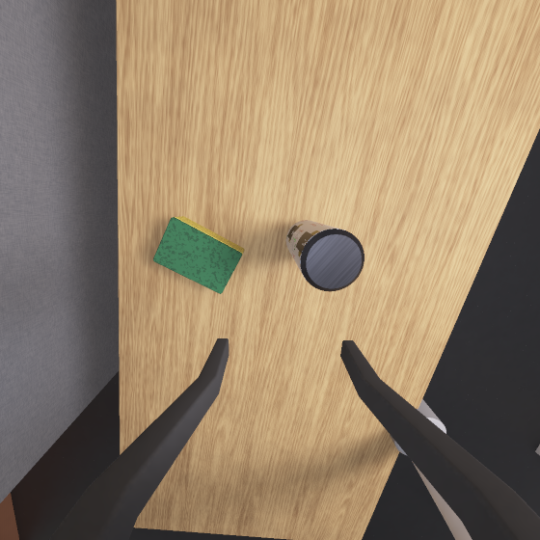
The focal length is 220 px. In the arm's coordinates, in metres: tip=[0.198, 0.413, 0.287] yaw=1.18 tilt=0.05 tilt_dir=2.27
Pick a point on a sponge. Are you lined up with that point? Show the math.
Sponge: at (198, 254)
Where the gripper would land: (272, 261)
Error right in the image ≈ -0.092 m
Error up in the image ≈ 0.016 m
Image right, in the arm's axes = (cos(yaw), sin(yaw)) = (cos(1.18), sin(1.18)) = (0.381, 0.925)
Image up, in the arm's axes = (-sin(yaw), cos(yaw)) = (-0.925, 0.381)
Move = error right × image right + error up × image up = -0.092 × (0.381, 0.925) + 0.016 × (-0.925, 0.381) = (-0.050, -0.079) m
Goal = tip + move = (0.198, 0.413) + (-0.050, -0.079) = (0.148, 0.334) m
Length of the move = √((-0.050)² + (-0.079)²) = 0.093 m
Lined up (within 0.02 m)? 0.093 ≥ 0.02, so no
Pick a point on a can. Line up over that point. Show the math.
Can: at (325, 255)
Where the gripper would land: (272, 261)
Error right in the image ≈ 0.036 m
Error up in the image ≈ 0.038 m
Image right, in the arm's axes = (cos(yaw), sin(yaw)) = (cos(1.18), sin(1.18)) = (0.381, 0.925)
Image up, in the arm's axes = (-sin(yaw), cos(yaw)) = (-0.925, 0.381)
Move = error right × image right + error up × image up = 0.036 × (0.381, 0.925) + 0.038 × (-0.925, 0.381) = (-0.021, 0.048) m
Goal = tip + move = (0.198, 0.413) + (-0.021, 0.048) = (0.177, 0.461) m
Length of the move = √((-0.021)² + 0.048²) = 0.052 m
Lined up before the move (within 0.02 m)? 0.052 ≥ 0.02, so no
